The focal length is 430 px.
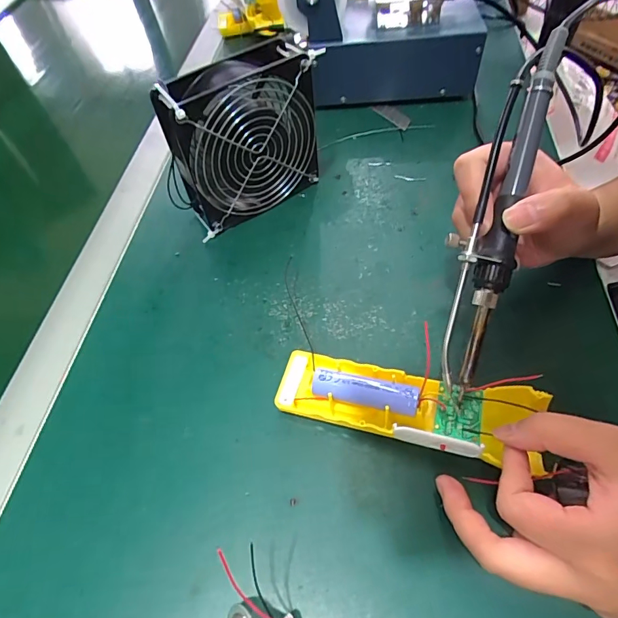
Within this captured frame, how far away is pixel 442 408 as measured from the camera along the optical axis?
255 mm

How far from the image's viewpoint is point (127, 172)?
45.8cm

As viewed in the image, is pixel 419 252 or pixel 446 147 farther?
pixel 446 147

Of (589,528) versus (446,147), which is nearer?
(589,528)

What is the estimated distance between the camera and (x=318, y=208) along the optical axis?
0.401 meters

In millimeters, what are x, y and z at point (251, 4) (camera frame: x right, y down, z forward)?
(-73, -390, 543)

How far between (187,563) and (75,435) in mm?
118

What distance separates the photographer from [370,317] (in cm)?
32.7

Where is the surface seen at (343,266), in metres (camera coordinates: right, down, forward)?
(0.029, -0.036, 0.357)

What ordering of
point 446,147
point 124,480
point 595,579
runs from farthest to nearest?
point 446,147 > point 124,480 > point 595,579

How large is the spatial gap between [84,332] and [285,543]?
224 mm

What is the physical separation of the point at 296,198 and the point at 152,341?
0.618 feet

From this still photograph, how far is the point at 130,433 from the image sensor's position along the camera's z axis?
0.946ft

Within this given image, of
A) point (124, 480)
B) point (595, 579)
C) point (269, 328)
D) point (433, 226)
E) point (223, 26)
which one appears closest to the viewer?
point (595, 579)

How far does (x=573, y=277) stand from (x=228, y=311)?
267 millimetres

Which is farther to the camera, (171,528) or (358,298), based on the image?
(358,298)

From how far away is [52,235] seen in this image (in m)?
1.013

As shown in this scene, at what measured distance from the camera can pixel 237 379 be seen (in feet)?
1.014

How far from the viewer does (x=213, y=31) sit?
59.3 cm

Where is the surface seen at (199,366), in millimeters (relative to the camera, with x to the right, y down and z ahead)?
(-82, 43, 317)

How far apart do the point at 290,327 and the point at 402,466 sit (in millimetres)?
128

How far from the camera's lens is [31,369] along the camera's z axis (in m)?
0.322

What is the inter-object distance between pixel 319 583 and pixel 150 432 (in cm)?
14.2
